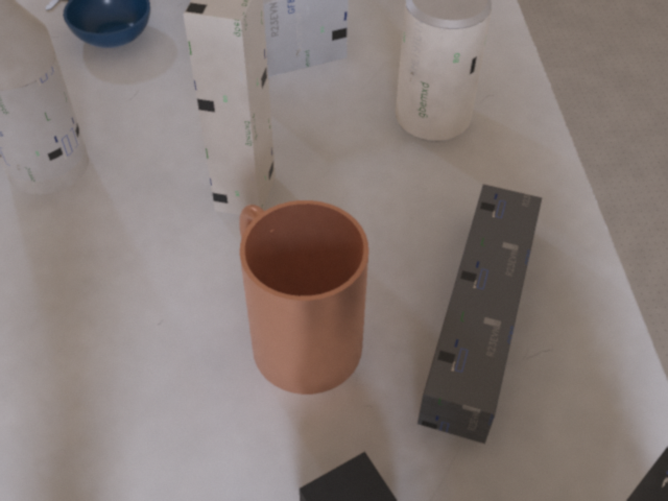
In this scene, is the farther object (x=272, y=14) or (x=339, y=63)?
(x=339, y=63)

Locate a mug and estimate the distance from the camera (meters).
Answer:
(304,265), 0.542 meters

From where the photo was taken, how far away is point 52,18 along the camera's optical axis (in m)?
0.793

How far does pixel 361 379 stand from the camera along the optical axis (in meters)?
0.539

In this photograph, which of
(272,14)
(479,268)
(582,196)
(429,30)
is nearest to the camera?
(479,268)

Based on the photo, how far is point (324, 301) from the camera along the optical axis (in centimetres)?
45.1

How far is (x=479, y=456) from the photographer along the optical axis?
50.5 cm

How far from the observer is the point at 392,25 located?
2.591 feet

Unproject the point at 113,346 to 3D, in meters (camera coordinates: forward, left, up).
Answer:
(0.554, 0.153, -0.066)

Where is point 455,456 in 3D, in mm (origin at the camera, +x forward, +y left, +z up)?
(505, -77, -130)

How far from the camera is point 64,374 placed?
21.25 inches

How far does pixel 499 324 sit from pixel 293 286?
14.3 centimetres

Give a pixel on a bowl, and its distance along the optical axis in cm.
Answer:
(106, 21), 78.4 cm

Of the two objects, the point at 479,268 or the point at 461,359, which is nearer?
the point at 461,359

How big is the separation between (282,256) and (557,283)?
0.692 feet

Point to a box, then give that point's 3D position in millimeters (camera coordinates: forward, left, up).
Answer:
(480, 316), at (524, -96, -44)

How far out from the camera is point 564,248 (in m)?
0.612

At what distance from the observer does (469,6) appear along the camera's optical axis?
602 mm

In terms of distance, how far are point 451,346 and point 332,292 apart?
0.338ft

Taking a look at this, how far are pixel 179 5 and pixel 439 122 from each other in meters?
0.317
